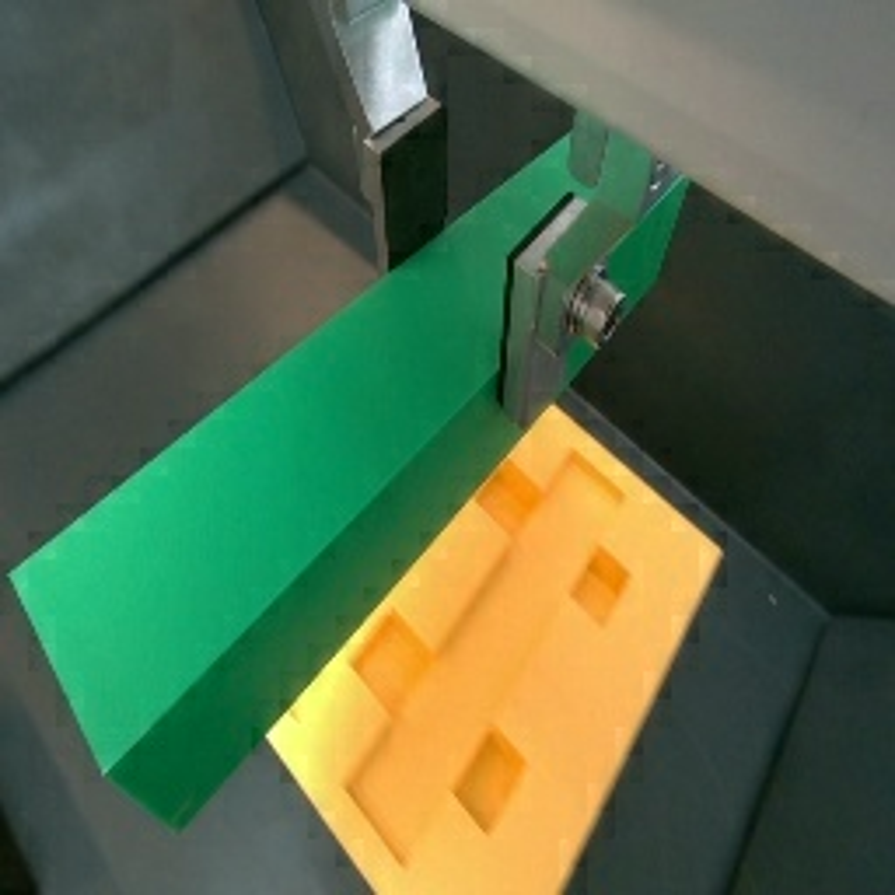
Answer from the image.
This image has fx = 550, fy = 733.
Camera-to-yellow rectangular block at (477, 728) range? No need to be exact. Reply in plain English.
It's roughly 28 cm from the lens.

